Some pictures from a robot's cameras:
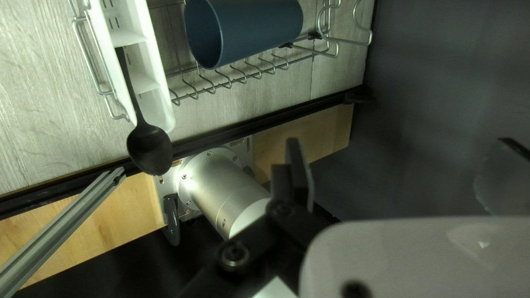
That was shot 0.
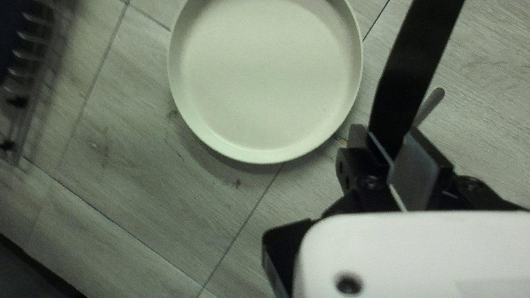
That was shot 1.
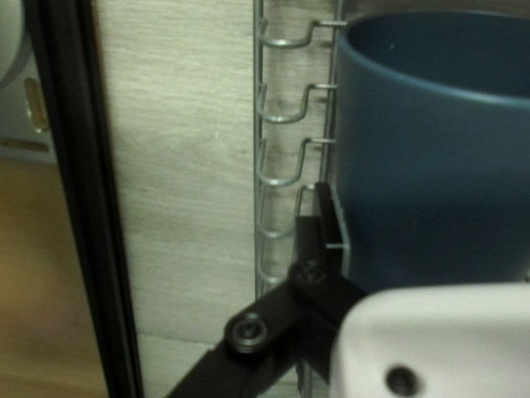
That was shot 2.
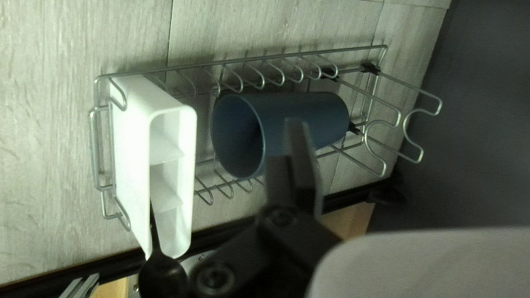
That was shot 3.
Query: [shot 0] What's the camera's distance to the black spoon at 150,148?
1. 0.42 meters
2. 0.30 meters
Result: 2. 0.30 meters
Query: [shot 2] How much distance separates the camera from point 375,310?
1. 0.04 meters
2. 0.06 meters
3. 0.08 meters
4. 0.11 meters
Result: 3. 0.08 meters
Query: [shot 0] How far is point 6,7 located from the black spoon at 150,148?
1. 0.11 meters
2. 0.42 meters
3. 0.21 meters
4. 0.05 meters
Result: 3. 0.21 meters
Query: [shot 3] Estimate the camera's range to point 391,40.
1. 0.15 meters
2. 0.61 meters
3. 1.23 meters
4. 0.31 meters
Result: 2. 0.61 meters
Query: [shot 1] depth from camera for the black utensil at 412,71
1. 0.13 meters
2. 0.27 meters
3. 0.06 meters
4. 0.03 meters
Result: 1. 0.13 meters
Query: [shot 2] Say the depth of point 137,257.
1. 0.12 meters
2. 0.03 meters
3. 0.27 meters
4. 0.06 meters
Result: 3. 0.27 meters
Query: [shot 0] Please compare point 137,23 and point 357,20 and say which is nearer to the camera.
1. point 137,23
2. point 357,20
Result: 1. point 137,23
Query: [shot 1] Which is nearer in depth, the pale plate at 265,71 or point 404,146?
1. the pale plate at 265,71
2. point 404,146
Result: 2. point 404,146
